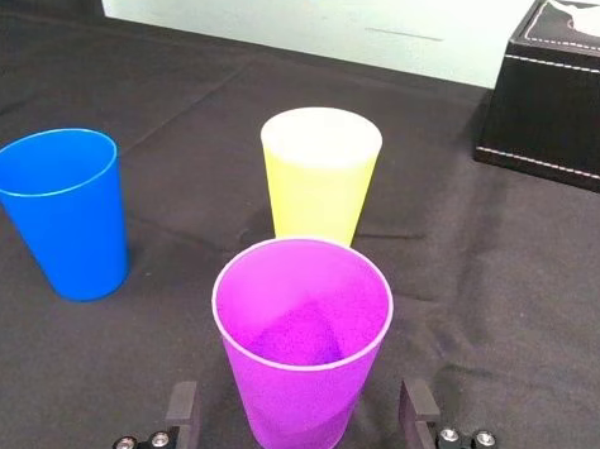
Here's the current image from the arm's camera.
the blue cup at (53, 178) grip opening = 53 millimeters
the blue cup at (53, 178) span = 92 millimeters
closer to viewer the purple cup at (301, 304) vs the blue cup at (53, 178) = The purple cup
